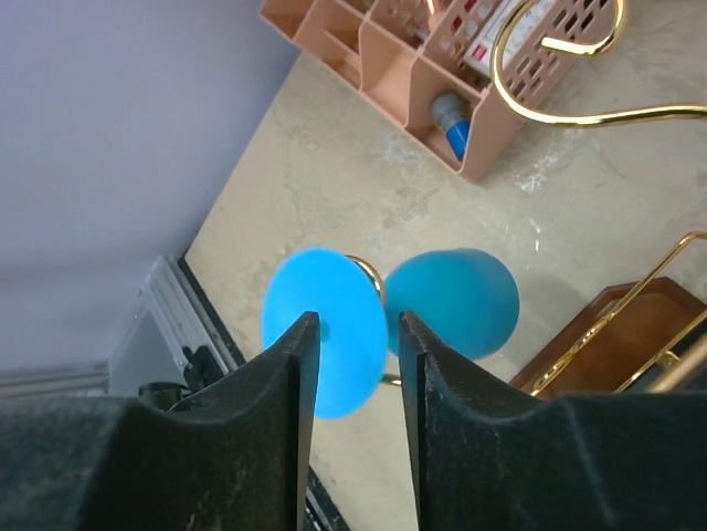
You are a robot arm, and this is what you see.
**Which of the point at (517, 395) or the point at (230, 237) is the shorter distance from the camera?**
the point at (517, 395)

**Which of the point at (198, 277) or the point at (107, 149) is the shorter distance from the camera?**
the point at (107, 149)

**Which of the point at (126, 48) or the point at (582, 102) is the shorter distance from the camera?**
the point at (582, 102)

**Distance of the point at (481, 381) from the lens, in inches?**
approx. 3.4in

**What's the length of the vector from the point at (126, 48) to the point at (582, 102), in inches?**
approx. 19.7in

